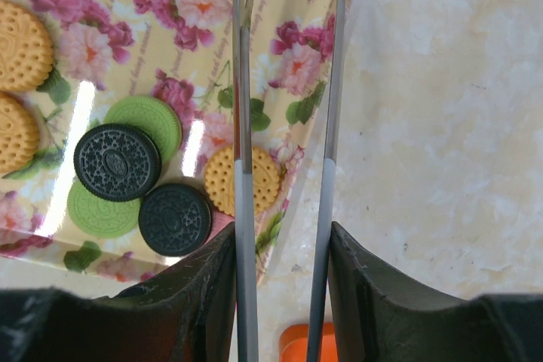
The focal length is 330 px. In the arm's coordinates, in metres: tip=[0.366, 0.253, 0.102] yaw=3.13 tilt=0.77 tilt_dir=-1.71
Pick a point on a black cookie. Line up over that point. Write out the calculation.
Black cookie: at (116, 154)
Going straight down, the gripper lands at: (273, 203)
Offset right in the picture ≈ -0.091 m
Offset up in the picture ≈ 0.031 m
Picture right, in the arm's axes = (cos(yaw), sin(yaw)) = (cos(3.13), sin(3.13)) = (-1.000, 0.012)
Picture up, in the arm's axes = (-sin(yaw), cos(yaw)) = (-0.012, -1.000)
Move = offset right * picture right + offset up * picture up = -0.091 * (-1.000, 0.012) + 0.031 * (-0.012, -1.000) = (0.091, -0.032) m
Target = tip + move = (0.366, 0.253) + (0.091, -0.032) = (0.457, 0.221) m
Length of the move = sqrt(0.091^2 + (-0.032)^2) = 0.096 m
Lined up to begin with (within 0.02 m)? 0.096 >= 0.02, so no
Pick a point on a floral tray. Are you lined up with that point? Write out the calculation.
Floral tray: at (141, 47)
Going straight down, the gripper lands at: (273, 203)
Offset right in the picture ≈ -0.080 m
Offset up in the picture ≈ 0.096 m
Picture right, in the arm's axes = (cos(yaw), sin(yaw)) = (cos(3.13), sin(3.13)) = (-1.000, 0.012)
Picture up, in the arm's axes = (-sin(yaw), cos(yaw)) = (-0.012, -1.000)
Move = offset right * picture right + offset up * picture up = -0.080 * (-1.000, 0.012) + 0.096 * (-0.012, -1.000) = (0.079, -0.097) m
Target = tip + move = (0.366, 0.253) + (0.079, -0.097) = (0.445, 0.156) m
Length of the move = sqrt(0.079^2 + (-0.097)^2) = 0.125 m
Lined up (within 0.02 m)? 0.125 >= 0.02, so no
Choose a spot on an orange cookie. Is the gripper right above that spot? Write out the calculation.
Orange cookie: at (5, 126)
Going straight down, the gripper lands at: (273, 203)
Offset right in the picture ≈ -0.155 m
Offset up in the picture ≈ 0.047 m
Picture right, in the arm's axes = (cos(yaw), sin(yaw)) = (cos(3.13), sin(3.13)) = (-1.000, 0.012)
Picture up, in the arm's axes = (-sin(yaw), cos(yaw)) = (-0.012, -1.000)
Move = offset right * picture right + offset up * picture up = -0.155 * (-1.000, 0.012) + 0.047 * (-0.012, -1.000) = (0.154, -0.049) m
Target = tip + move = (0.366, 0.253) + (0.154, -0.049) = (0.520, 0.204) m
Length of the move = sqrt(0.154^2 + (-0.049)^2) = 0.162 m
Lined up (within 0.02 m)? 0.162 >= 0.02, so no
